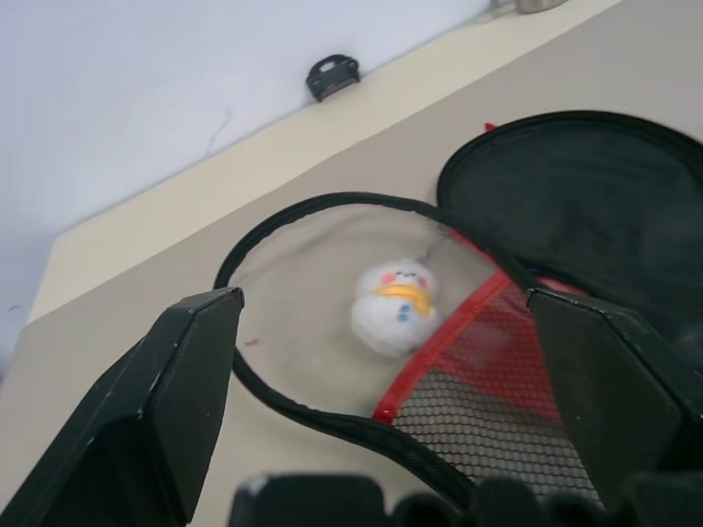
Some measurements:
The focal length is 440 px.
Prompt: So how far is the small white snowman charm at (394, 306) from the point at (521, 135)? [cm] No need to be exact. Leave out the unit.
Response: 21

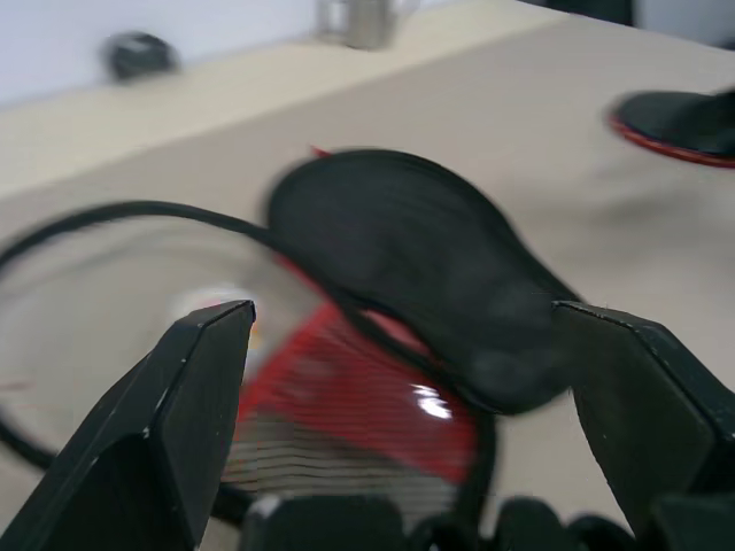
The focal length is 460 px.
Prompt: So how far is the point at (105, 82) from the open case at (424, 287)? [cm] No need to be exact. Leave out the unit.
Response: 53

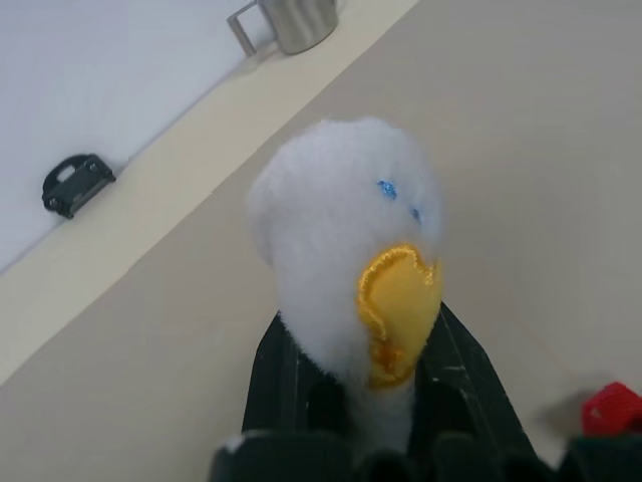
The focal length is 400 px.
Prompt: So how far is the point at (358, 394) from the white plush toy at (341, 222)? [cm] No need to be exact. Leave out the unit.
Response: 3

